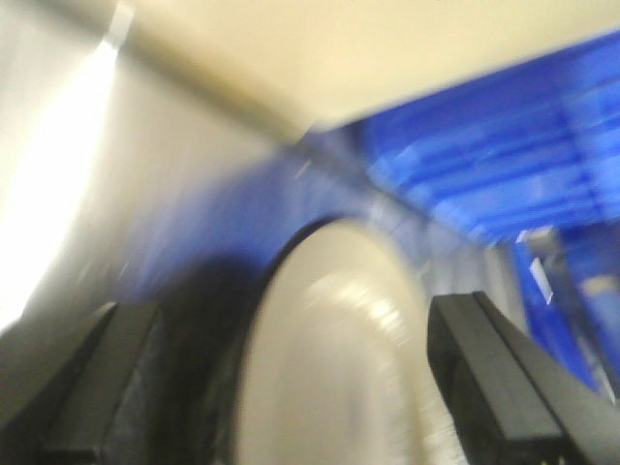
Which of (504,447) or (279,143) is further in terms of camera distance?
(279,143)

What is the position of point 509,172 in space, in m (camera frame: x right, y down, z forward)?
(0.191, -0.037, 0.439)

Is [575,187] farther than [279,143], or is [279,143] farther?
[575,187]

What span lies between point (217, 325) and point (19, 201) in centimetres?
10.9

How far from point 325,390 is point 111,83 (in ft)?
0.616

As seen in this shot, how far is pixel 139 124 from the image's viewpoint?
0.787ft

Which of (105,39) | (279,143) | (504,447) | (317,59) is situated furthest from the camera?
(279,143)

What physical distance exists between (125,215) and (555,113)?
0.294m

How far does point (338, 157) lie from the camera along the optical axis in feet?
1.316

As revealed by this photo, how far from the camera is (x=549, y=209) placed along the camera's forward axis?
562 mm

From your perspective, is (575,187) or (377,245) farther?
(575,187)

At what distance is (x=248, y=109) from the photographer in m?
0.306

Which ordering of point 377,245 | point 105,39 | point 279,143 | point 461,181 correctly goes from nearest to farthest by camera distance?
point 105,39 < point 377,245 < point 279,143 < point 461,181

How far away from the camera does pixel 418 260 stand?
0.492m

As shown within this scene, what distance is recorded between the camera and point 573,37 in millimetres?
251

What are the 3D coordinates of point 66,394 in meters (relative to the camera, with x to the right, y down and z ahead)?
(-0.039, 0.031, 0.081)

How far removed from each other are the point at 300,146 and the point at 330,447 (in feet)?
0.677

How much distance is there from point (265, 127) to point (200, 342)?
155mm

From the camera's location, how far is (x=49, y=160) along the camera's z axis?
0.197 metres

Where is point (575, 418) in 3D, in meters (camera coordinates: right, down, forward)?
(0.039, 0.029, 0.068)

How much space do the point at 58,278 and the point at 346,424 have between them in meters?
0.161

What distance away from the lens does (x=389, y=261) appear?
0.965 ft

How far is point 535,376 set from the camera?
3.14 inches
